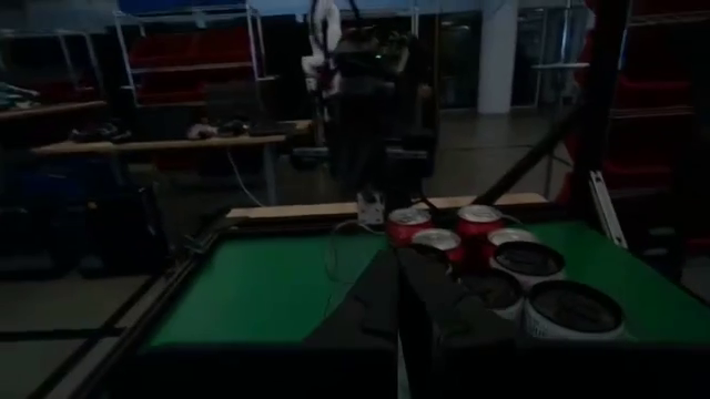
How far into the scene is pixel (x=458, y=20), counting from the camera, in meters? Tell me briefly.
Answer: About 4.43 m from the camera.
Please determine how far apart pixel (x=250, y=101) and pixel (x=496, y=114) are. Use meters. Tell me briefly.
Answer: Around 3.42 m.
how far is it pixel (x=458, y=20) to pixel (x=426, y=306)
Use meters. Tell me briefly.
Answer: Close to 5.08 m.
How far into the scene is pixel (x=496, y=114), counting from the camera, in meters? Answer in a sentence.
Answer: It's 4.96 m away.
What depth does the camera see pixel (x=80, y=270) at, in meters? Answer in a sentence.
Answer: The camera is 2.31 m from pixel (x=80, y=270).
